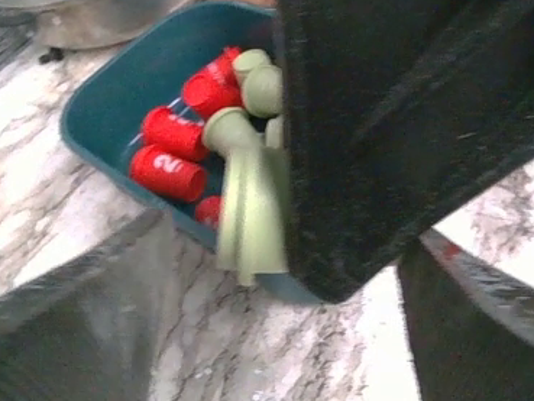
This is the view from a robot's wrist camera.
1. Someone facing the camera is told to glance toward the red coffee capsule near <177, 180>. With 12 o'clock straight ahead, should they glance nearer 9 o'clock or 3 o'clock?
3 o'clock
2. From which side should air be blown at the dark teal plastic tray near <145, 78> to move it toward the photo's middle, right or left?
left
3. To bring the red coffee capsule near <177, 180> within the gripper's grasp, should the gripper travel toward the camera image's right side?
no
